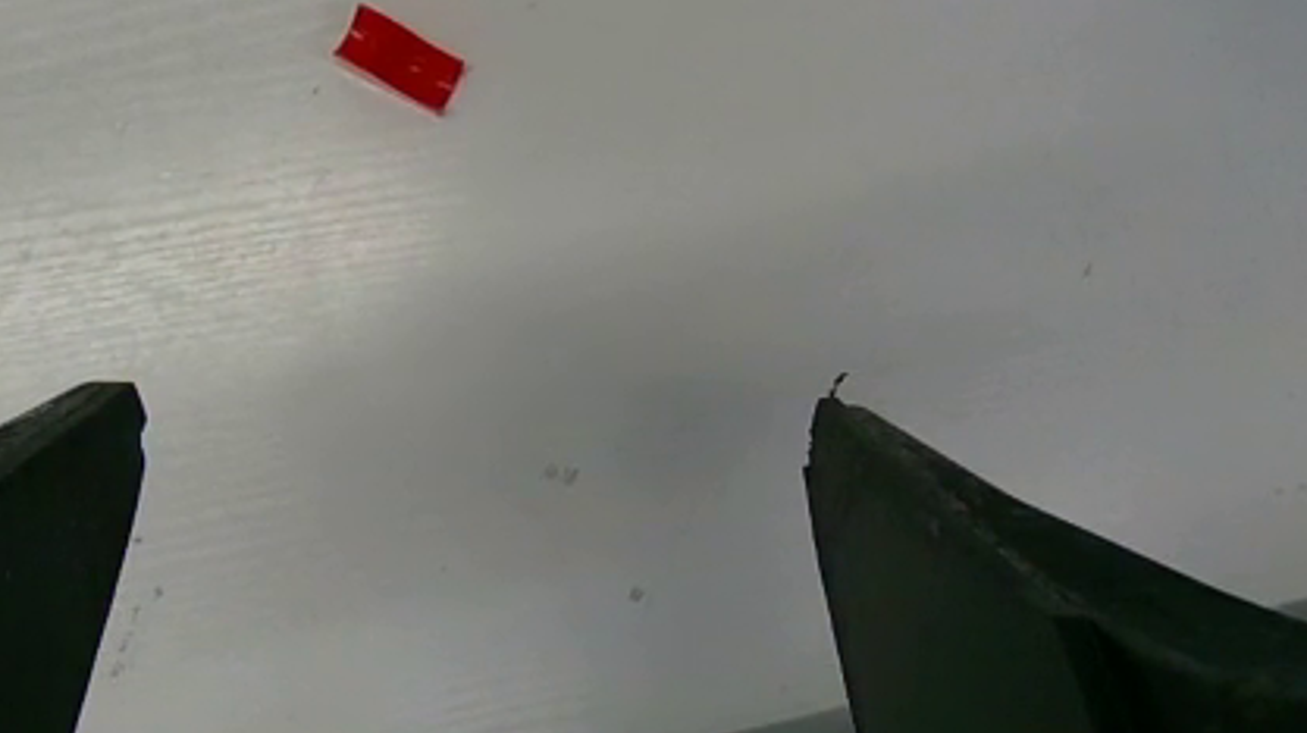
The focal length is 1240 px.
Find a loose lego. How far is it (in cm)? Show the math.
Position in the image: (399, 57)
Edge pixels: (345, 28), (457, 92)
Size in pixels = sqrt((457 - 345)^2 + (92 - 28)^2) = 129 px
Real size ≈ 3.5 cm
Depth = focal length * real size / size in pixels = 1240 * 3.5 / 129 = 33.6 cm
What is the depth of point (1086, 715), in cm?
7.5
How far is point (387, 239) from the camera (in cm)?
34.2
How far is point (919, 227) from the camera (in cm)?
35.3
